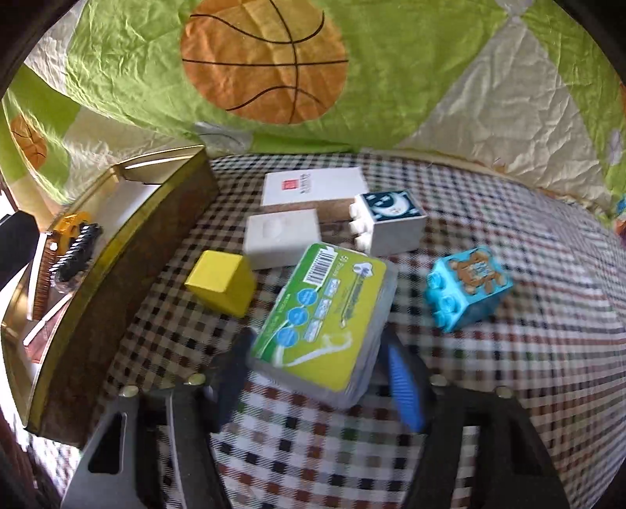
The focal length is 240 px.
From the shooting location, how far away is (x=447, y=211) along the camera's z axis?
7.09 inches

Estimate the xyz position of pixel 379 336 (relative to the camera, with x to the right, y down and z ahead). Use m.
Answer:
(0.030, 0.032, 0.108)

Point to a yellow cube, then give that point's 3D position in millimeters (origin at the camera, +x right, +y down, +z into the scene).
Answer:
(221, 280), at (-48, 6, 116)

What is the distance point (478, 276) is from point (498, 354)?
0.168ft

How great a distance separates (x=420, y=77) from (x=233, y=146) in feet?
0.713

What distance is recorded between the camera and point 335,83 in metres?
0.160

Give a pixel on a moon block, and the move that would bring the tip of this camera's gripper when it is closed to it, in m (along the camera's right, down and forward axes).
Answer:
(391,219), offset (0.043, -0.065, 0.005)

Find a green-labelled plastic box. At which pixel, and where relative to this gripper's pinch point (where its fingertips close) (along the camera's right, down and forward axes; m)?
[325, 313], offset (0.003, -0.016, -0.019)

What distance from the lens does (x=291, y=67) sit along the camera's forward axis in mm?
150

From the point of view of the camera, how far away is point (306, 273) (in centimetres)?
12.2

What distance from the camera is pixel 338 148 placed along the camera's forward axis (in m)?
0.242

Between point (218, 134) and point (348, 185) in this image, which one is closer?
point (348, 185)

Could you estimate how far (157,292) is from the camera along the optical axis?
148mm

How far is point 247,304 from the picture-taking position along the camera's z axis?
136 millimetres

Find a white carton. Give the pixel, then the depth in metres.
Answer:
(313, 188), 0.165 metres

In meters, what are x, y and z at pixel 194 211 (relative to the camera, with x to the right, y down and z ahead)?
(-0.107, -0.051, 0.189)

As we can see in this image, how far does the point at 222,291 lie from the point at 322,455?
0.093m

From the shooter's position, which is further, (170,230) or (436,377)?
(170,230)

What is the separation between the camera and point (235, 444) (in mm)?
89

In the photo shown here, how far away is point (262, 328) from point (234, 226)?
0.106 meters

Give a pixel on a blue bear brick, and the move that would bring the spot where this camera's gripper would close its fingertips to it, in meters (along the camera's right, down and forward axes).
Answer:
(468, 288), offset (0.074, -0.027, -0.029)

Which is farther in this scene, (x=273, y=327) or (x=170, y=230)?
(x=170, y=230)

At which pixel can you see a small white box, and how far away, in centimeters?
(284, 237), 14.4 centimeters
